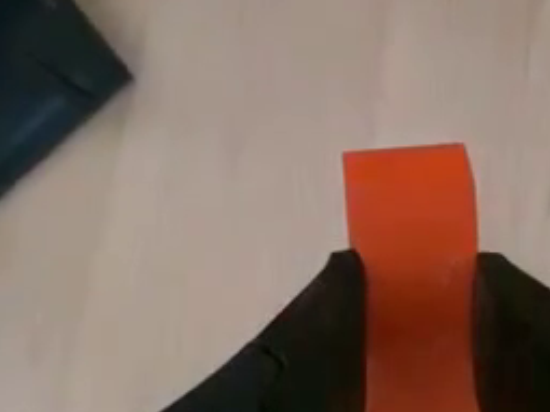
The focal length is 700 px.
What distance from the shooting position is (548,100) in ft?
0.71

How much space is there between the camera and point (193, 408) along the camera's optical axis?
0.06 metres

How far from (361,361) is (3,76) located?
0.762 ft

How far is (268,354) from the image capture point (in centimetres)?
7.3

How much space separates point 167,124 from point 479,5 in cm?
11.8

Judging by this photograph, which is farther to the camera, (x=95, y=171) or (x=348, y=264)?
(x=95, y=171)

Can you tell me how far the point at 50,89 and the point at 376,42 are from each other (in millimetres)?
123

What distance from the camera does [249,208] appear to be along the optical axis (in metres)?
0.24

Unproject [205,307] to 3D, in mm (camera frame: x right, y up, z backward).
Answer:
(-22, -33, -238)

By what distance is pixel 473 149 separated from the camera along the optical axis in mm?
221

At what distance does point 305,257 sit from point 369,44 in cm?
7.7

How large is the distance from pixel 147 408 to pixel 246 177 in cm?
8.3

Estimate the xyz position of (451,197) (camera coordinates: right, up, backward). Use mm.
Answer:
(27, 1, -103)

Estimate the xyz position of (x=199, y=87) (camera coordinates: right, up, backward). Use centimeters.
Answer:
(-2.7, 4.3, -25.5)

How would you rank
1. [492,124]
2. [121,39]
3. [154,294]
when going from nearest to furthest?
[492,124], [154,294], [121,39]

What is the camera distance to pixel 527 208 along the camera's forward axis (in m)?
0.21

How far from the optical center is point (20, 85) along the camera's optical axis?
0.27 m

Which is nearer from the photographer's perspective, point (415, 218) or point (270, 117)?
point (415, 218)

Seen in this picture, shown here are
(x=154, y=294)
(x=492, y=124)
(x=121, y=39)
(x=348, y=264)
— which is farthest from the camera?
(x=121, y=39)

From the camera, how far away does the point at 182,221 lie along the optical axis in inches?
9.70

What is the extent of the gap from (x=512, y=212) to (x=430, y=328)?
0.413 feet

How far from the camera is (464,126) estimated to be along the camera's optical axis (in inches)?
8.81

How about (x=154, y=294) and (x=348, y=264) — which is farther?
(x=154, y=294)
